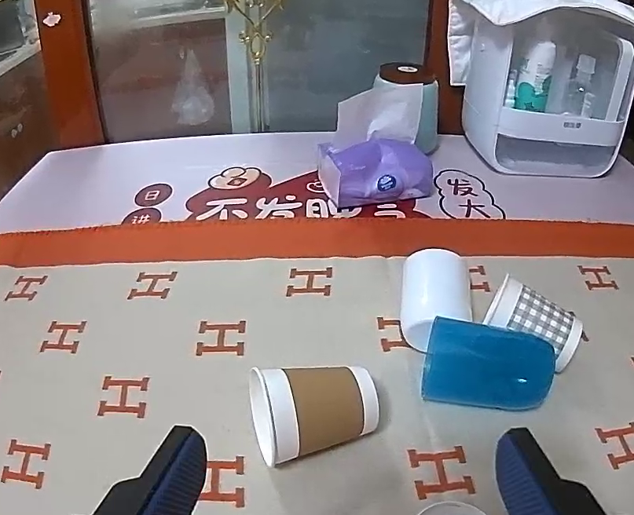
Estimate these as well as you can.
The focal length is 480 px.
<question>closest to cam between the white cup seen at x=433, y=294 and the purple tissue pack seen at x=375, y=175?</question>
<answer>Going with the white cup.</answer>
<question>Camera distance of point x=70, y=218?</question>
<answer>Point x=70, y=218 sits about 25.4 inches away.</answer>
<question>Compute the depth difference, the grey checked cup seen at x=535, y=322 minus the brown-sleeved paper cup seen at x=312, y=411.</question>
<answer>Roughly 2.6 inches farther from the camera.</answer>
<question>The blue translucent cup seen at x=486, y=373 nearer to the lens than point x=612, y=101? Answer yes or no.</question>
<answer>yes</answer>
<question>I'm trying to figure out if point x=555, y=378 or point x=95, y=169 is closer to the camera. Which?</question>
<answer>Point x=555, y=378 is nearer the lens.</answer>
<question>Can you tell how much farther the camera is from point x=49, y=12 than from point x=361, y=454?</question>
<answer>Point x=49, y=12 is farther by 13.1 inches.</answer>
<question>The white storage box seen at x=550, y=109 is how far from the camera?</question>
<answer>It's 26.9 inches away.</answer>
